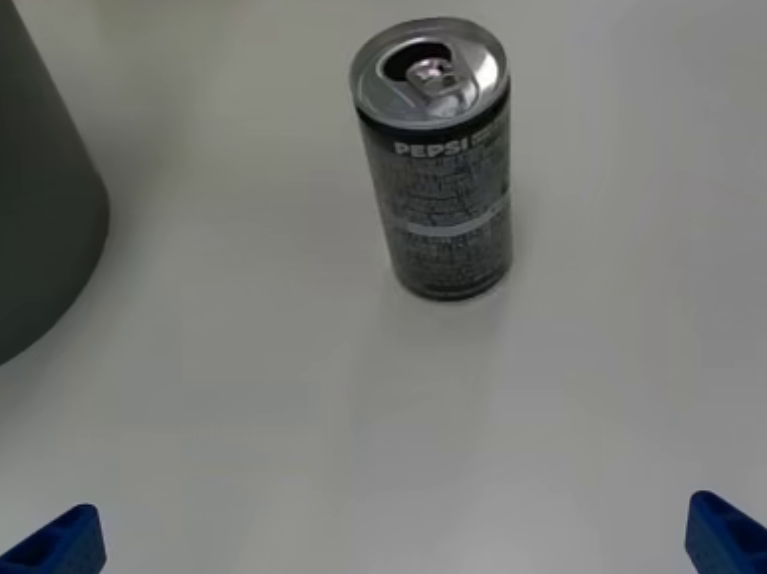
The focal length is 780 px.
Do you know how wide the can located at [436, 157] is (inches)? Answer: Around 1.9 in.
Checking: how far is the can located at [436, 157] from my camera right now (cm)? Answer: Around 25.1 cm.
